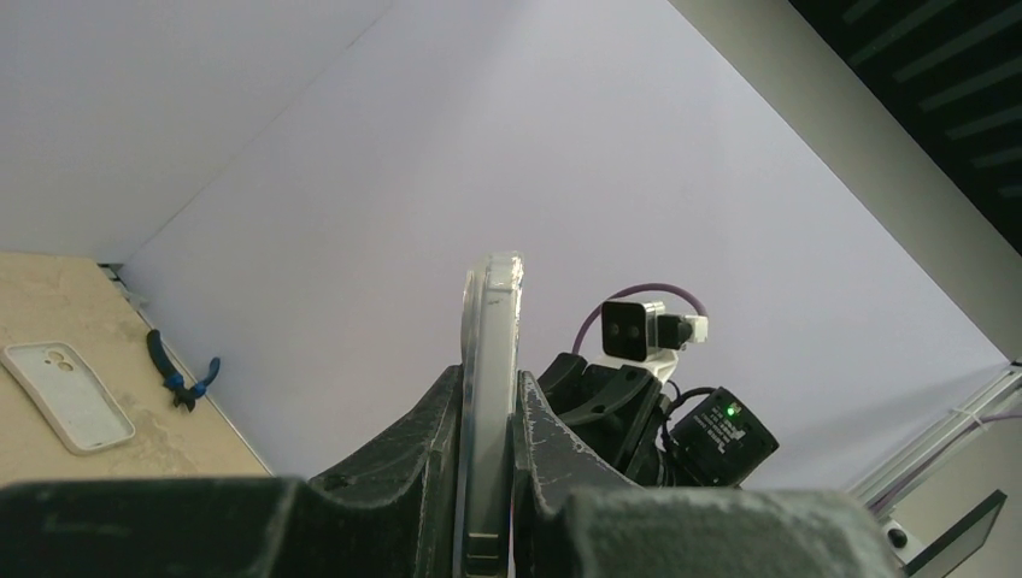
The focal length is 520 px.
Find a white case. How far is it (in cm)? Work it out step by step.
Location: (66, 395)
Endpoints: (30, 343), (109, 447)
Apparent span = √((109 - 30)² + (447 - 343)²) = 131 px
Physical span ≈ 15.4 cm
Depth = focal length · physical span / apparent span = 520 · 15.4 / 131 = 61.1 cm
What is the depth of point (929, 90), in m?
2.06
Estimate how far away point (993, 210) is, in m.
2.23
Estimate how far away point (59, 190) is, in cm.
66.1
